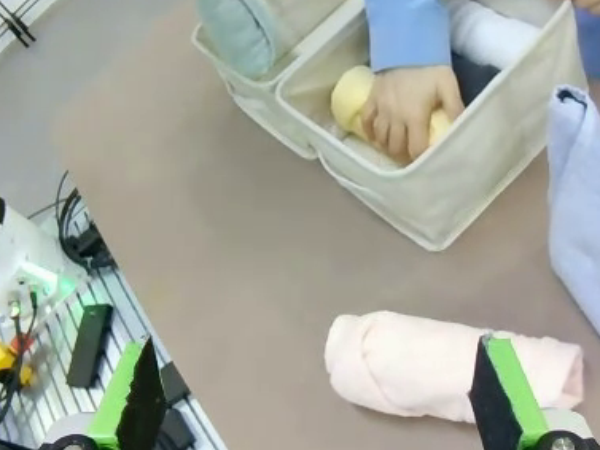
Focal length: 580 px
Which lies at a shorter distance from the camera: the spot at 42,120 or the spot at 94,123?
(a) the spot at 94,123
(b) the spot at 42,120
a
Which lies at a shorter distance from the camera: the spot at 553,10 or the spot at 15,3?
(a) the spot at 553,10
(b) the spot at 15,3
a
The spot at 177,360 is how far from the camera?
(a) 0.674 m
(b) 0.458 m
a
Estimate how far from the lens the spot at 241,390 is.
(a) 0.406 m
(b) 0.617 m
b
In this picture, how far from the camera is the spot at 455,255?
(a) 0.589 m
(b) 1.098 m
a
How far would I have to move to get from the spot at 177,360 to the spot at 241,390 in a straight line?
(a) 0.102 m
(b) 0.170 m
a
